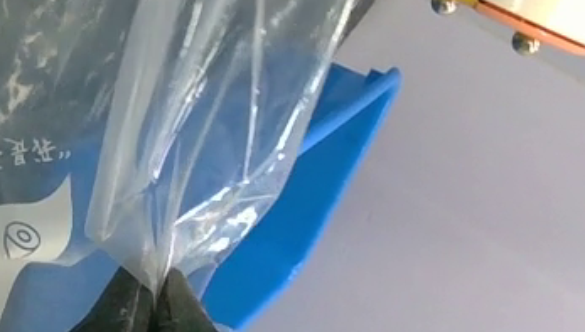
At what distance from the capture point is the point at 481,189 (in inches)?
37.60

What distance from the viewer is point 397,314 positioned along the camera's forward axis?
91.0cm

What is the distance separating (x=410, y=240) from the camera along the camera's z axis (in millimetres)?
937

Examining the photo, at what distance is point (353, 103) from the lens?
0.63m

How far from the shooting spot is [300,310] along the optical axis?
2.995ft

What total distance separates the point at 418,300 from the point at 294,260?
0.17 metres

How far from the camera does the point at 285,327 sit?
2.975 ft

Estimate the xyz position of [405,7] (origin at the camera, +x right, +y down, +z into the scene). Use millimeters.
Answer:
(148, -216, 1035)

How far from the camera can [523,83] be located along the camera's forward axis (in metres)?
1.00

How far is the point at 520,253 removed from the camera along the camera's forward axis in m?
0.93

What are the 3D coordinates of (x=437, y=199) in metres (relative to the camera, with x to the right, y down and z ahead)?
(0.175, 0.042, 0.952)

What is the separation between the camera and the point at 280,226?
2.823 feet

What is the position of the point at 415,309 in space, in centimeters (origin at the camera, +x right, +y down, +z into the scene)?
(14.3, 17.2, 91.2)
